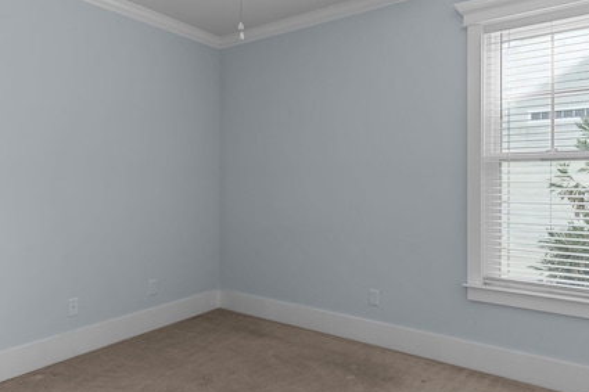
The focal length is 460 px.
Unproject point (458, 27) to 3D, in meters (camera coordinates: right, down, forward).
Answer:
(1.17, -1.21, 3.34)

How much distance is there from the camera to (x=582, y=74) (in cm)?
290

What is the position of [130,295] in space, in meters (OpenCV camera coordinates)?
(-1.40, 0.85, 3.94)

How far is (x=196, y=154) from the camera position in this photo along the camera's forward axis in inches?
178

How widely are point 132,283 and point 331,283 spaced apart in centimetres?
172

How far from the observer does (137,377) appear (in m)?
3.13

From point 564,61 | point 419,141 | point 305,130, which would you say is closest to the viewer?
point 564,61

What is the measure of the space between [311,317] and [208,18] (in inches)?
112

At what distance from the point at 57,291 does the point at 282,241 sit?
193 cm

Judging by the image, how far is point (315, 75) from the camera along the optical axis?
4.10 metres

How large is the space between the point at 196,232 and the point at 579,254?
125 inches

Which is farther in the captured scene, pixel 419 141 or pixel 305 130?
pixel 305 130

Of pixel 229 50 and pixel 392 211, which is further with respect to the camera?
pixel 229 50

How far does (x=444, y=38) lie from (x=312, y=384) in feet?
8.53

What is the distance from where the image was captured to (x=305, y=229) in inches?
166

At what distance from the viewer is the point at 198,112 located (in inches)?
179

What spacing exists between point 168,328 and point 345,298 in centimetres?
160

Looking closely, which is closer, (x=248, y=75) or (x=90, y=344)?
(x=90, y=344)

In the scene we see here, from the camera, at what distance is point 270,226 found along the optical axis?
4.45 meters

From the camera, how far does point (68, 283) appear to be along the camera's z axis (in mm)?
3473

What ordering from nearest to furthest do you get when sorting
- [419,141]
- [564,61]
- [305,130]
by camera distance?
[564,61] < [419,141] < [305,130]

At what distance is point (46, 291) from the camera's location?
3.32 meters

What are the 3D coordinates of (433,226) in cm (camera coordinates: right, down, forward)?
(103, 23, 351)
